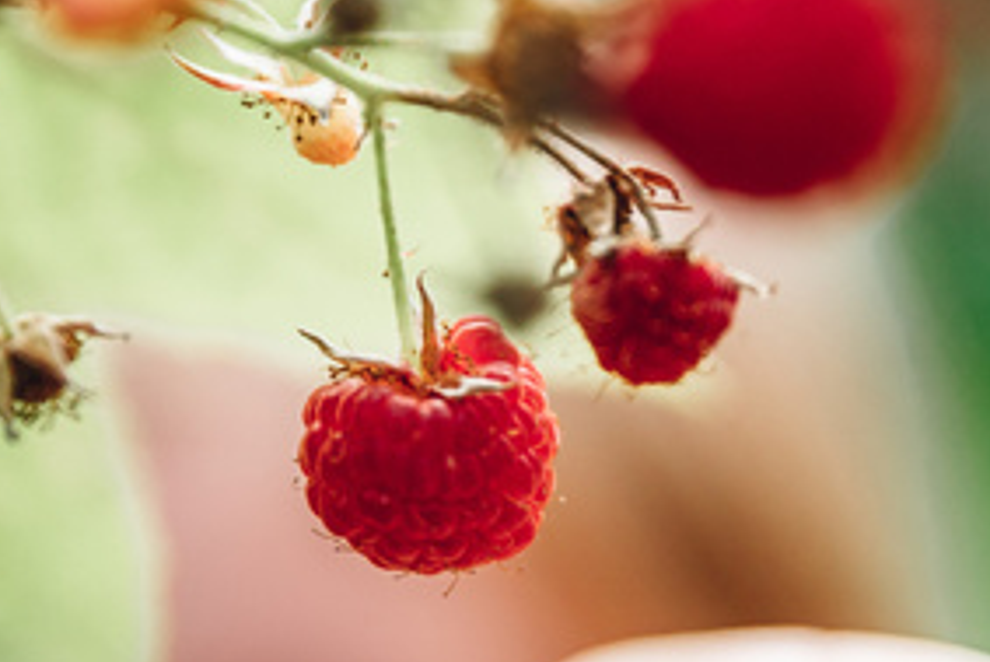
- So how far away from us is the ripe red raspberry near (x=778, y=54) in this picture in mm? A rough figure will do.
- 194 mm
